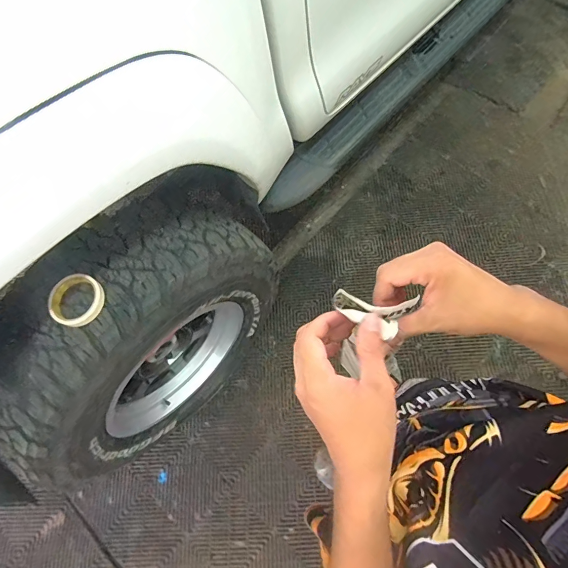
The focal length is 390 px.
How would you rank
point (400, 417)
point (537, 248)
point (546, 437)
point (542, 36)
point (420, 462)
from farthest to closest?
point (542, 36), point (537, 248), point (400, 417), point (420, 462), point (546, 437)

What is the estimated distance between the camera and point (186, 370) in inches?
46.43

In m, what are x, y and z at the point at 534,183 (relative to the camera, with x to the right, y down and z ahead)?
(0.982, -0.396, 1.518)

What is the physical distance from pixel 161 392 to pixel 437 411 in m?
0.915

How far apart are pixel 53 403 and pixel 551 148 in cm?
199.7

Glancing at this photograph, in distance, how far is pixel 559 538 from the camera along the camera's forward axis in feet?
0.797

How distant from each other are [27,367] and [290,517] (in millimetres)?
935

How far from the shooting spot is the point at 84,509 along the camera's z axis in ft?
4.192

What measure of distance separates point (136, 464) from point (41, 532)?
14.10 inches

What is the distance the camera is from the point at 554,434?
0.320 m

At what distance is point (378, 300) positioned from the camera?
359mm

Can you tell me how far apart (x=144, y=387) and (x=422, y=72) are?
136.7 cm

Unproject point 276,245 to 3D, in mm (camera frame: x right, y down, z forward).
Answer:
(-30, -156, 1574)

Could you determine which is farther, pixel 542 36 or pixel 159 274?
pixel 542 36

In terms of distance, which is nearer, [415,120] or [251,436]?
[251,436]

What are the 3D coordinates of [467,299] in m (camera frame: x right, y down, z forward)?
(0.157, 0.014, 0.332)

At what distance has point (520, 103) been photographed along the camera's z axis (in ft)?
5.540

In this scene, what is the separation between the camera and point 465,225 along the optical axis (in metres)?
1.577

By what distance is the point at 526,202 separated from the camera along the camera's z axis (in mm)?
1524

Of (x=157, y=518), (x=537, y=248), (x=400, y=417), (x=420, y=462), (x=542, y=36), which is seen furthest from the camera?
(x=542, y=36)

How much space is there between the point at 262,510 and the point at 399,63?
1.512 metres

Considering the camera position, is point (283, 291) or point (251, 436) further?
point (283, 291)

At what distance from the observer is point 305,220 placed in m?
1.619
